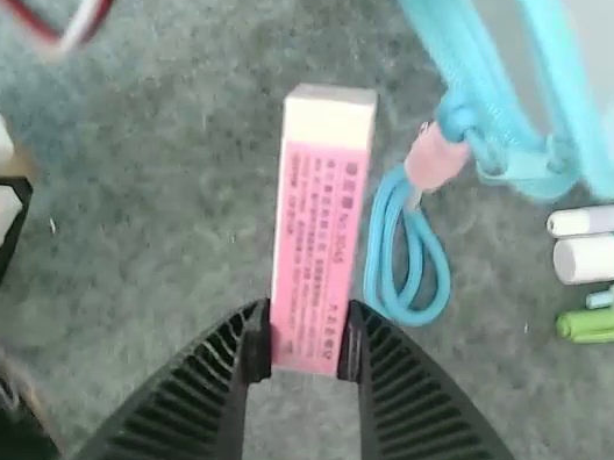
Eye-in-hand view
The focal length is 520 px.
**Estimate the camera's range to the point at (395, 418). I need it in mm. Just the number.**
92

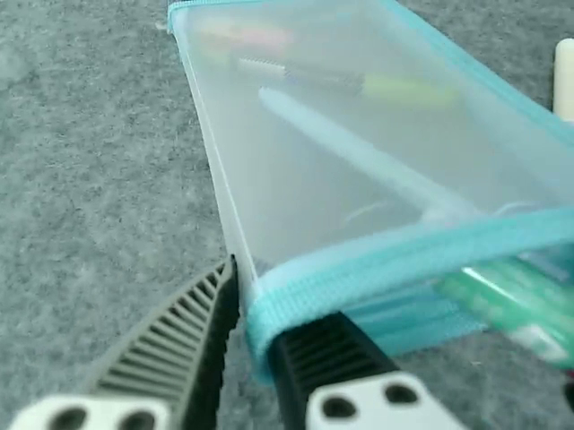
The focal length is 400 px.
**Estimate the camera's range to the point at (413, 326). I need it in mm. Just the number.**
148

